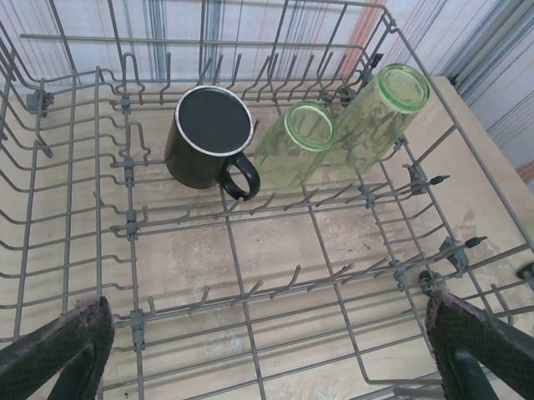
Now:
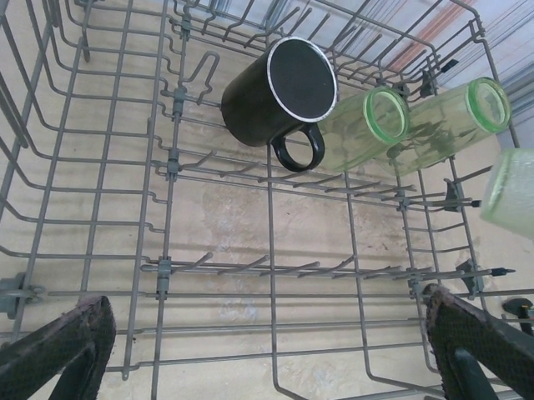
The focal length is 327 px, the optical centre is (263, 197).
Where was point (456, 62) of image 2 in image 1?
[381, 55]
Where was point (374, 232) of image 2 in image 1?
[352, 235]
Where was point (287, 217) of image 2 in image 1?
[257, 244]
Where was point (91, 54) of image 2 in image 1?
[52, 150]
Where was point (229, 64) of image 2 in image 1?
hidden
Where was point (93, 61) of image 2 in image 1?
[55, 155]
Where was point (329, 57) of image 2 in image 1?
[272, 86]
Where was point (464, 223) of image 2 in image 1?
[433, 203]
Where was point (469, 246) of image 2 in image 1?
[444, 223]
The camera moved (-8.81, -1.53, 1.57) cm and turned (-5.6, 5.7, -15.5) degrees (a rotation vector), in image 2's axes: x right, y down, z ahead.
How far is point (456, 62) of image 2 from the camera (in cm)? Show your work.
Same point in image 1: (381, 55)
Lens distortion: small
Corrected for the turn = (381, 55) rotated by (5.6, -5.7, 15.5) degrees = (388, 55)
Shift in x = 388 - 456 = -68 px
Pixels from centre = 388 - 263 = 125 px
Depth = (focal length * move right - pixels from centre * move ahead) / shift = (327 * (-8.81) - 125 * 1.57) / (-68) = (-2880.87 - 196.25) / (-68) = -3077.12 / (-68) = 45.3 cm
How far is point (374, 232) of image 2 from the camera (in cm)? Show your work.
Same point in image 1: (352, 235)
Lens distortion: small
Corrected for the turn = (352, 235) rotated by (5.6, -5.7, 15.5) degrees = (309, 220)
Shift in x = 309 - 374 = -65 px
Pixels from centre = 309 - 263 = 46 px
Depth = (focal length * move right - pixels from centre * move ahead) / shift = (327 * (-8.81) - 46 * 1.57) / (-65) = (-2880.87 - 72.22) / (-65) = -2953.09 / (-65) = 45.4 cm
